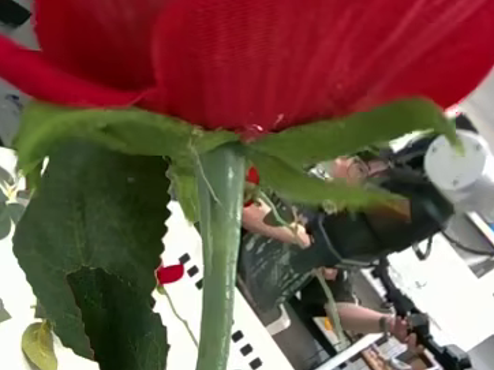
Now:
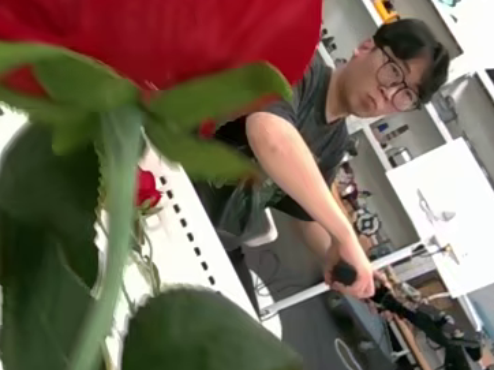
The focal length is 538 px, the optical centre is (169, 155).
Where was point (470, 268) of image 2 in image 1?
[454, 332]
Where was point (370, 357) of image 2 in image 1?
out of view
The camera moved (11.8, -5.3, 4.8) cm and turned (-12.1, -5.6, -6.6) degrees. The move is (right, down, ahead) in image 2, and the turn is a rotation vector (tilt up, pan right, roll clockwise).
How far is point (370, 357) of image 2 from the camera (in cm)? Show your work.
Same point in image 1: out of view, so can't triangulate
Depth ~ 405.1 cm
